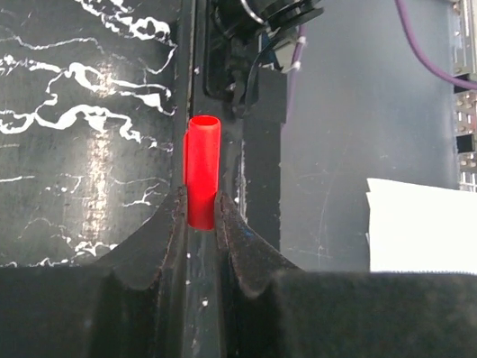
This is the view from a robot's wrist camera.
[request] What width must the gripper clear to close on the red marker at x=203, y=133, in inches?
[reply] 0.5 inches
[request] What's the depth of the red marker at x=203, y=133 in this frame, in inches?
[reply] 5.2 inches
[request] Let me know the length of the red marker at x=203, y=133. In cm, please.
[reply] 4.1 centimetres
